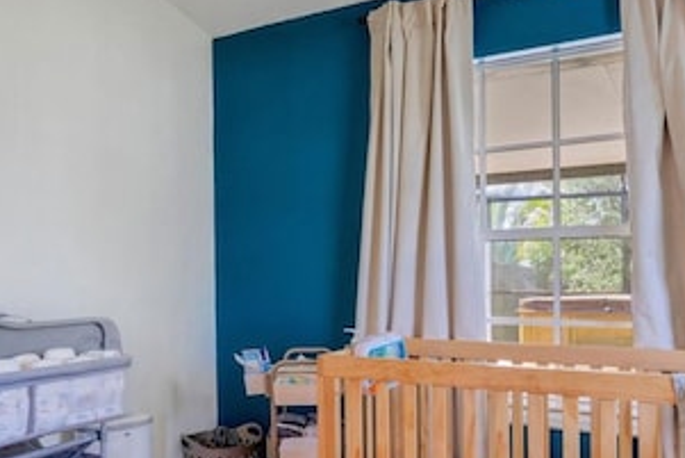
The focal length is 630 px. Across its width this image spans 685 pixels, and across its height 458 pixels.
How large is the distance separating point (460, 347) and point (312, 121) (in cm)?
130

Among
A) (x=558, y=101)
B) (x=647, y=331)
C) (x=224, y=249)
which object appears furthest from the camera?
(x=224, y=249)

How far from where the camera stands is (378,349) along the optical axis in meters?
2.29

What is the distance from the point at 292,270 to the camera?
10.1ft

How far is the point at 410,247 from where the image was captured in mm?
2660

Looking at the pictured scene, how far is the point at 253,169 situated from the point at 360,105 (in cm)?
64

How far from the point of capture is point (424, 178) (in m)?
2.70

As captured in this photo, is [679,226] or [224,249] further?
[224,249]

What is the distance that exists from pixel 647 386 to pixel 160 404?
205cm

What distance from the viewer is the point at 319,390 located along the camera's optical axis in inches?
81.5

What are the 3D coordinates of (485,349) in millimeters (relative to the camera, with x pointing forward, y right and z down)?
(2433, 535, 467)

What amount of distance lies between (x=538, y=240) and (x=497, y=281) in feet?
0.79

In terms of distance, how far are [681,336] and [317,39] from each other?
200 cm

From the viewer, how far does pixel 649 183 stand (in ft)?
7.63

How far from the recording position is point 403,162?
8.93 feet

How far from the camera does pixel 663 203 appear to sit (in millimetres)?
2354

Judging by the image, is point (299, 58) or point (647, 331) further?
point (299, 58)

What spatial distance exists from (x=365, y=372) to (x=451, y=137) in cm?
110

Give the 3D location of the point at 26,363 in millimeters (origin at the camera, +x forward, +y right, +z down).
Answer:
(1599, -852, 362)

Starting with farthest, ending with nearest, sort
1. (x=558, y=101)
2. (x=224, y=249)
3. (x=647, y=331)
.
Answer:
(x=224, y=249) → (x=558, y=101) → (x=647, y=331)

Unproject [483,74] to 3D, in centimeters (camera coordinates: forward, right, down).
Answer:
(284, 59, -66)

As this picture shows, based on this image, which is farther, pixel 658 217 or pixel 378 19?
pixel 378 19

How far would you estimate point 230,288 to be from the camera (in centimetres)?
322
